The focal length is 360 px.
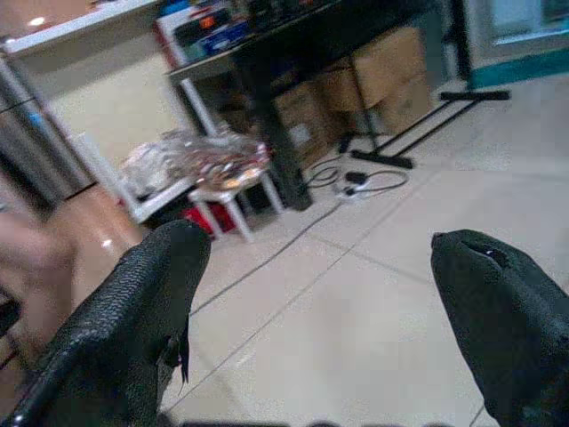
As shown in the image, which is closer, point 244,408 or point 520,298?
point 520,298

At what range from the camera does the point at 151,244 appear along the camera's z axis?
7.9 centimetres

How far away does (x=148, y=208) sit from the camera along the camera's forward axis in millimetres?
1518

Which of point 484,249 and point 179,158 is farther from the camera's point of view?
point 179,158

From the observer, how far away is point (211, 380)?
0.99m

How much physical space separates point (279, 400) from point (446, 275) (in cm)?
89.1

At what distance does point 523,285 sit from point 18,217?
3.478ft

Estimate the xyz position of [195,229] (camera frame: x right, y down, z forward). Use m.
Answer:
(-0.024, 0.004, 0.096)

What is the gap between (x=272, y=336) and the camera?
40.59 inches

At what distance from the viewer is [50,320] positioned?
874 millimetres

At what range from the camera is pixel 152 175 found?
157.7cm

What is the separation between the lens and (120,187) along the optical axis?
4.766 feet

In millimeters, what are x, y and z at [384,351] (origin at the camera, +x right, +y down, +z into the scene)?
(232, 331, 866)

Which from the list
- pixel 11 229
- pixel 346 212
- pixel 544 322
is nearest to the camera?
pixel 544 322

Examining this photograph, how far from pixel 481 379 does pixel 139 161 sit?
1661 mm

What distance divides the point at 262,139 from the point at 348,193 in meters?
0.40

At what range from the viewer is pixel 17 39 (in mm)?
1304

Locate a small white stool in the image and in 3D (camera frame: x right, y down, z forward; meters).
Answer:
(223,200), at (-0.239, -0.047, 1.355)
